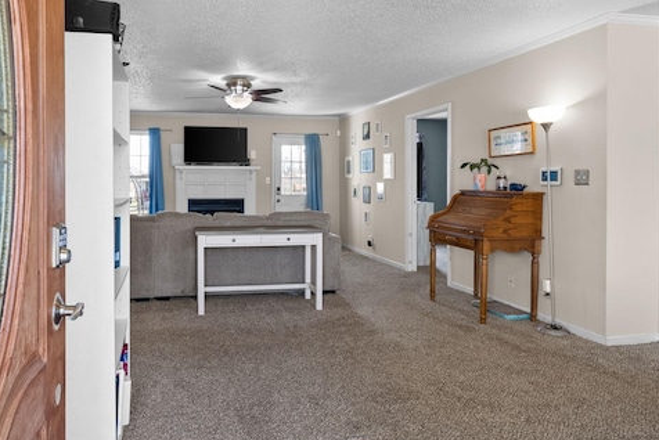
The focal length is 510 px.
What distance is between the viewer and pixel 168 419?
2.47m

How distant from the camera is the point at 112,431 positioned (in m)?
1.92

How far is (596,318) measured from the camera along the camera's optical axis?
399 cm

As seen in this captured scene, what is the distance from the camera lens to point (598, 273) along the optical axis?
3940 millimetres

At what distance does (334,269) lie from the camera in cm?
535

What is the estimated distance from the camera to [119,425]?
2.16 m

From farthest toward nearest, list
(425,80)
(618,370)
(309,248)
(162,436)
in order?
1. (425,80)
2. (309,248)
3. (618,370)
4. (162,436)

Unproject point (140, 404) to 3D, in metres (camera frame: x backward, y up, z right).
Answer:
(-2.62, -0.96, -0.98)

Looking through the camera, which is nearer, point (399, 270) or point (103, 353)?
point (103, 353)

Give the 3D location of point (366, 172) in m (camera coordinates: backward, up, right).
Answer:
(-7.96, 0.75, 0.55)

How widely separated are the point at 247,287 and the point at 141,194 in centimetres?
410

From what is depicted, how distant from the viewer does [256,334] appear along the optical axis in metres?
3.93

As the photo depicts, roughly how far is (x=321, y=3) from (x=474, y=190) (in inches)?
97.8

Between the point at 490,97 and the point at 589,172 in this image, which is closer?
the point at 589,172

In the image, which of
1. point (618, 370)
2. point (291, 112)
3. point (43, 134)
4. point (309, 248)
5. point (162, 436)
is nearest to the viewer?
point (43, 134)

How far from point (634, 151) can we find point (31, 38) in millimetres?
4099

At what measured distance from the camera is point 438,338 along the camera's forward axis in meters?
3.92

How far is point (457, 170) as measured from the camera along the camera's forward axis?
557 centimetres

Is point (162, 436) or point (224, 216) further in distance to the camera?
point (224, 216)

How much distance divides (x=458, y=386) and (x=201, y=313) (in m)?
2.37

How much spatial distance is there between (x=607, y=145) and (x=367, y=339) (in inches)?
87.0

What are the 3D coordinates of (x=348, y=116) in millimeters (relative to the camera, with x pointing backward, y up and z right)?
(-8621, 1751, 305)

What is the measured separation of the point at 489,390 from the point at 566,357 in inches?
36.3
